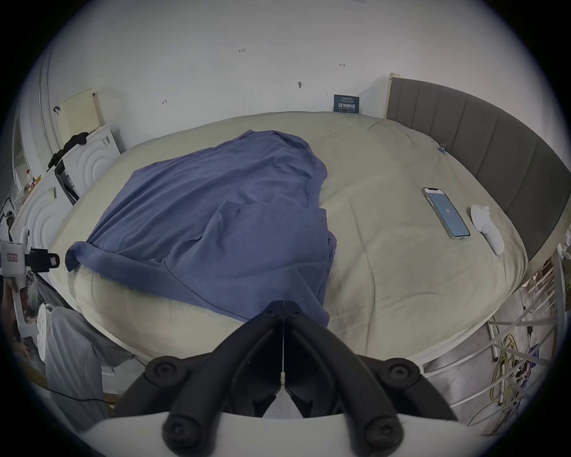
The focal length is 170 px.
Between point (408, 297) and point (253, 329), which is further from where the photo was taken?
point (408, 297)

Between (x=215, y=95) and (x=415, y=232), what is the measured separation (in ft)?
4.12

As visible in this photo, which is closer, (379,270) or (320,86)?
(379,270)

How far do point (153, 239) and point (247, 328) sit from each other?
261 millimetres

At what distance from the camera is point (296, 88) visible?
0.81 m

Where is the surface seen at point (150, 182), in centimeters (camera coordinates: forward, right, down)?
(36.5, -38.0, -13.1)

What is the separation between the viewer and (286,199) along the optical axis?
0.886 ft

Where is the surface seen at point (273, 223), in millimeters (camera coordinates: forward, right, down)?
(230, -17, -8)

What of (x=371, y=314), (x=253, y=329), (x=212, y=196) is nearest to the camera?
(x=253, y=329)

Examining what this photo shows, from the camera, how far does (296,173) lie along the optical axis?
32.6cm

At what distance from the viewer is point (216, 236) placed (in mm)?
209

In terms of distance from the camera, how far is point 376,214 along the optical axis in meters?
0.25

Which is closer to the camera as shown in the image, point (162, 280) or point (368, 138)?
point (162, 280)

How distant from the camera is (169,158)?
0.50 metres

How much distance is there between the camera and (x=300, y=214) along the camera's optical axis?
241 mm

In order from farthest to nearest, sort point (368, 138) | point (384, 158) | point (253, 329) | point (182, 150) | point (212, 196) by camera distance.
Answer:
point (182, 150) → point (368, 138) → point (384, 158) → point (212, 196) → point (253, 329)

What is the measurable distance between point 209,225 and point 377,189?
0.994ft

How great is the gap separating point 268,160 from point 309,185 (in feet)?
0.38

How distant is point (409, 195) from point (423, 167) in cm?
18.1

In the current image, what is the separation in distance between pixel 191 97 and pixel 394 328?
56.05 inches

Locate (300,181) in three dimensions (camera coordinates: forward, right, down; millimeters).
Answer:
(308, 27, -89)

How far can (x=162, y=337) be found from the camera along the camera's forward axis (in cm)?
14.2

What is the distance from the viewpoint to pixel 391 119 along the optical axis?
749 mm
